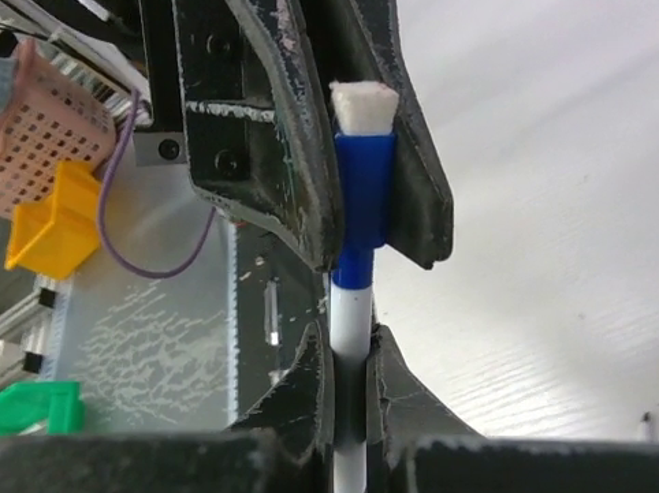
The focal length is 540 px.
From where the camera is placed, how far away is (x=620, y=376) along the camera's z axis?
304 millimetres

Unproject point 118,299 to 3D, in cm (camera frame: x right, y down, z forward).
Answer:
(-27.7, 7.1, 71.4)

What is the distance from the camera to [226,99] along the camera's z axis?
0.142 m

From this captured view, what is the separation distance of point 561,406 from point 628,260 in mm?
103

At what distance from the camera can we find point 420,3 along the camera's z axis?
586 mm

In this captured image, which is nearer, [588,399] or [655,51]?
[588,399]

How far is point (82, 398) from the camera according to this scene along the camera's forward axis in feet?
2.174

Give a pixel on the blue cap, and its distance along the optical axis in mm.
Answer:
(361,189), 95 mm

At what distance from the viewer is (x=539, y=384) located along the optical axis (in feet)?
1.089

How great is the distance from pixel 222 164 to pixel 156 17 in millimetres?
48

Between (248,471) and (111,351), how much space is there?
69.7cm

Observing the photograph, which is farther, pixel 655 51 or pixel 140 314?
pixel 140 314

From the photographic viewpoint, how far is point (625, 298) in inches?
12.67

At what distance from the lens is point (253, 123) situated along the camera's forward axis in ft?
0.457

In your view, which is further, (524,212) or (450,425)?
(524,212)

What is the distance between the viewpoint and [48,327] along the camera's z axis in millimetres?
809

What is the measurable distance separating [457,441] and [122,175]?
36.25 inches

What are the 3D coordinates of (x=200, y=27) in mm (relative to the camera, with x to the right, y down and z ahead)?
(-32, -54, 137)
